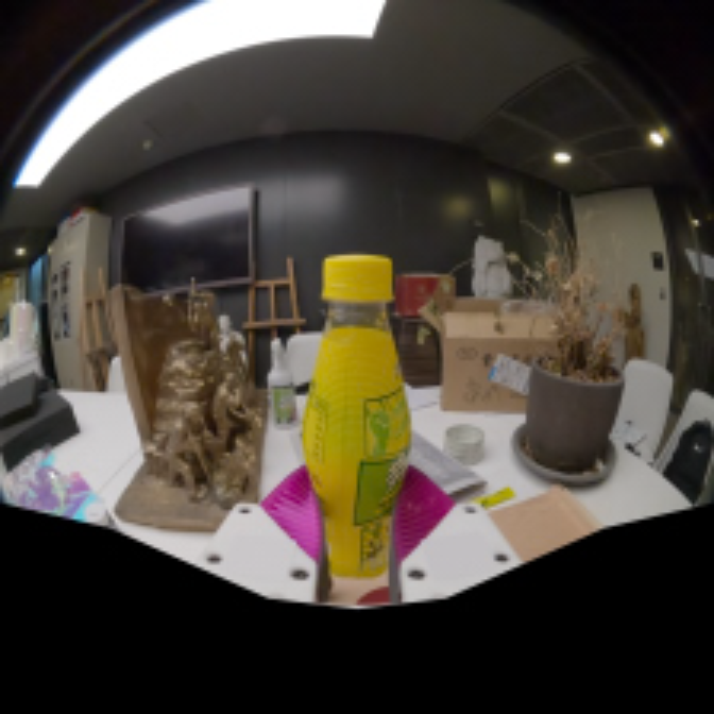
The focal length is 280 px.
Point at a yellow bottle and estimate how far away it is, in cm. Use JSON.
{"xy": [355, 428], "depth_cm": 10.2}
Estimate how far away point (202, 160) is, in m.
1.84
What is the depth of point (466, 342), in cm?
70.6
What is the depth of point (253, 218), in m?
2.02
